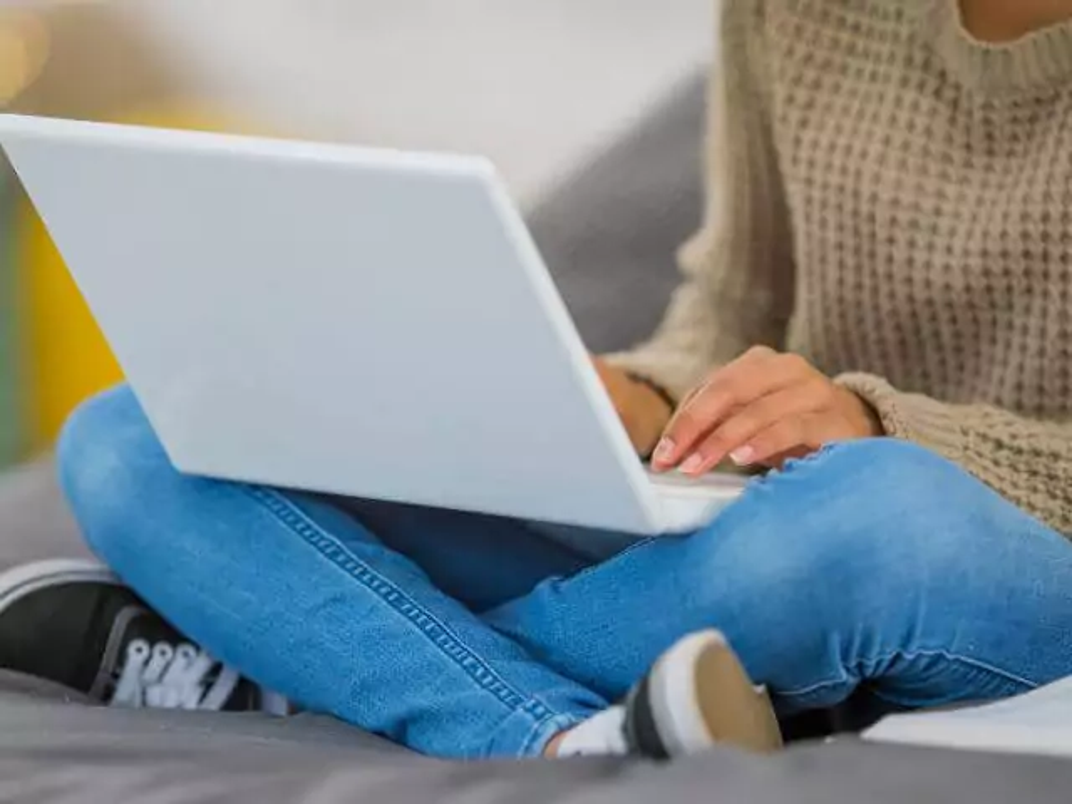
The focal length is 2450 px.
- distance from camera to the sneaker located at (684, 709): 1.62 meters.
